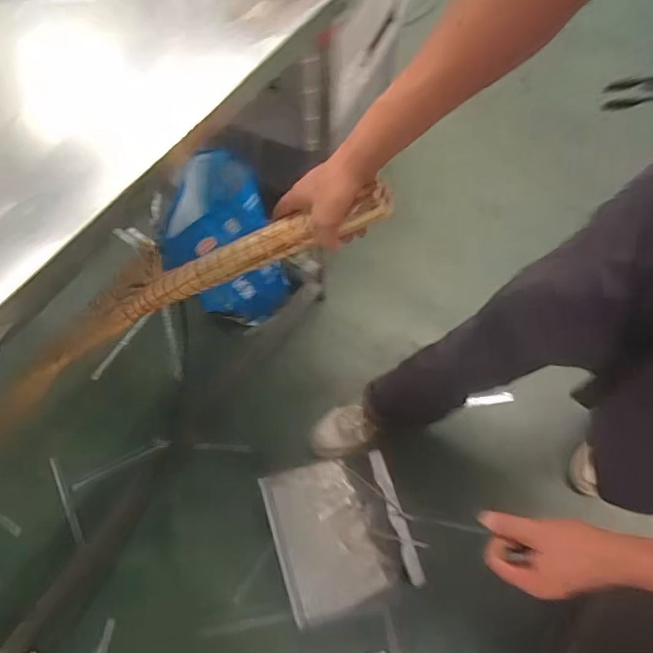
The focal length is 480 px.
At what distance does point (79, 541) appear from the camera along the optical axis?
105.1cm

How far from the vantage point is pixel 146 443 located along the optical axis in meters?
1.10

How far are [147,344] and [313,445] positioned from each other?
462 mm

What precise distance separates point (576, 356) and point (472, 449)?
0.59m

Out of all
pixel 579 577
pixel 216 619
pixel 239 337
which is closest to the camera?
pixel 579 577

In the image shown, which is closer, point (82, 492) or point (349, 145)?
point (349, 145)

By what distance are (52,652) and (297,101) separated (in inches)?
46.90

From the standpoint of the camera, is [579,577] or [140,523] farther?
[140,523]

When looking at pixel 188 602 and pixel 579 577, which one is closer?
pixel 579 577

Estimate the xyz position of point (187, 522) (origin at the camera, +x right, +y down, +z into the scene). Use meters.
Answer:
(-0.310, 0.437, 1.076)

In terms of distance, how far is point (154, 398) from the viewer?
1.10 meters

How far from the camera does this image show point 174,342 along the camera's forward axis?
1168 mm

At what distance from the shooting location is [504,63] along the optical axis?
15.63 inches

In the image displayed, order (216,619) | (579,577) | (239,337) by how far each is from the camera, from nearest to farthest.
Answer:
(579,577), (216,619), (239,337)

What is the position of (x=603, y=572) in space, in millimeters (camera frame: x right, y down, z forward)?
(228, 202, 396)

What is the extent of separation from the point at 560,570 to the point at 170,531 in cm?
88.7

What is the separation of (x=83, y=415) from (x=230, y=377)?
1.069 feet

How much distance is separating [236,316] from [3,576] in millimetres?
728

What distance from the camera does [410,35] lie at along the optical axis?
1.57 meters

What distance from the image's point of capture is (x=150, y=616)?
1.00m

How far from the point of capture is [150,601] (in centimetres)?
101.1

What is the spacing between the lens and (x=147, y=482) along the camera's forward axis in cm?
108.9

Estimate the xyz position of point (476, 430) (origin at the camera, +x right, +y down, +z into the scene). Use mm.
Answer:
(352, 245, 1128)
